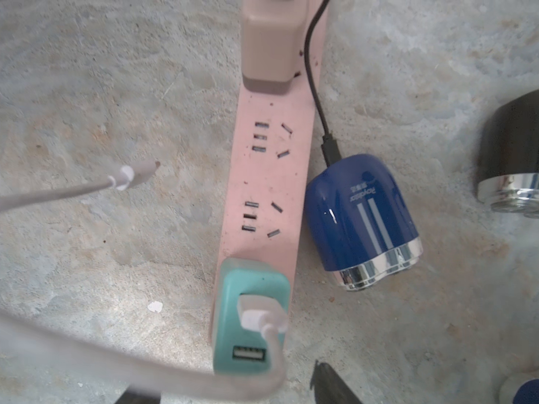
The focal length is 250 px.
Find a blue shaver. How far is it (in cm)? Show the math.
Position in the image: (359, 220)
Edges: (314, 239), (403, 200)
Size in the image = √((403 − 314)² + (239 − 200)²) = 97 px
Real size ≈ 5.6 cm
Distance = focal length × real size ÷ size in the image = 250 × 5.6 ÷ 97 = 14.4 cm
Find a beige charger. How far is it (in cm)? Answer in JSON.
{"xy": [272, 41], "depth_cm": 11.6}
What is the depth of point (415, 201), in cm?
17.2
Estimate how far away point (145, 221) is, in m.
0.163
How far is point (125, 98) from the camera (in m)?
0.164
